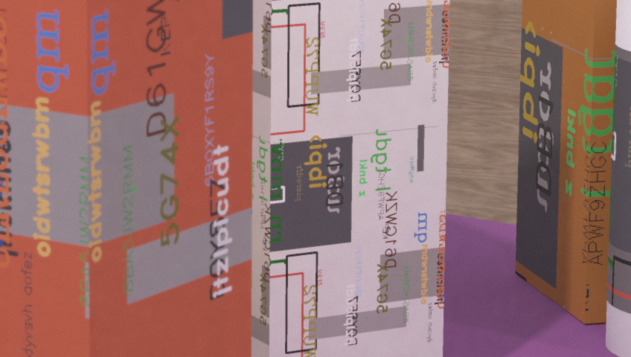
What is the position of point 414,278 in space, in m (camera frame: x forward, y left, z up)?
(0.839, -0.029, -0.029)

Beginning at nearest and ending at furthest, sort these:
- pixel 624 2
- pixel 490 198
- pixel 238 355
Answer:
pixel 238 355 < pixel 624 2 < pixel 490 198

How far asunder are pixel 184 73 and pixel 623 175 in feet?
1.286

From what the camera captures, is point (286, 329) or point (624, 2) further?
point (624, 2)

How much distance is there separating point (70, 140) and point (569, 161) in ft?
1.517

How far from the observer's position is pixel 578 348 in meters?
0.908

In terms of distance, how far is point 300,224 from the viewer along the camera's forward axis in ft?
2.679

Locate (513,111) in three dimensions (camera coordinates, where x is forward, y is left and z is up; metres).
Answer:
(3.276, -0.225, 0.077)

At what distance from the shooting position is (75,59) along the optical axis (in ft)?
1.608

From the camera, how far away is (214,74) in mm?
522

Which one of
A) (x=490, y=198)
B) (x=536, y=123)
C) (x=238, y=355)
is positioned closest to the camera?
(x=238, y=355)

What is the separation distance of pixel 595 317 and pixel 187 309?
425 millimetres

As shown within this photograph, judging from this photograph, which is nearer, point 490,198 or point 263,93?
point 263,93

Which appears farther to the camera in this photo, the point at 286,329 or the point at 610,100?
the point at 610,100

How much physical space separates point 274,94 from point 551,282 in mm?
191

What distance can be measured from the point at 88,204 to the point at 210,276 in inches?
1.68

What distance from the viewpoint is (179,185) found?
0.517m

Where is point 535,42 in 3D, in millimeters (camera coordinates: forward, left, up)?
(965, -74, 46)

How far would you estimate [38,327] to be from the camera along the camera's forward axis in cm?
50.5

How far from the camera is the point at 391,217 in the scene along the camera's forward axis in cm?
83.1

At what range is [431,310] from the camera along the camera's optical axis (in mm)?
844

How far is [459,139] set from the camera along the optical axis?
10.856ft

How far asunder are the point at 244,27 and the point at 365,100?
29.1 cm
